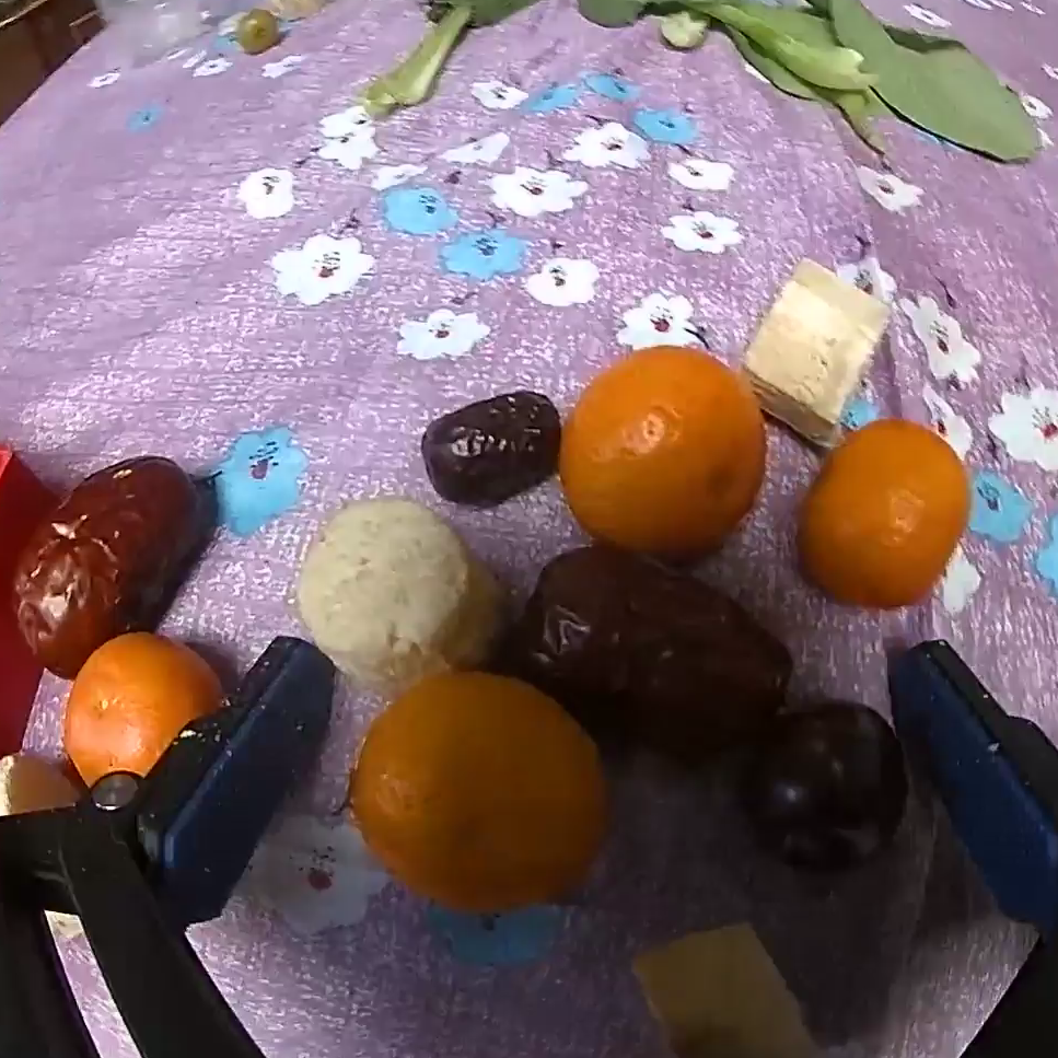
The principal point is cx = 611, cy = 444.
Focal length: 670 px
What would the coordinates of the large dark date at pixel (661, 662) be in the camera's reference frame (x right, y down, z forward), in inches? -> (0.3, 1.2, 3.6)
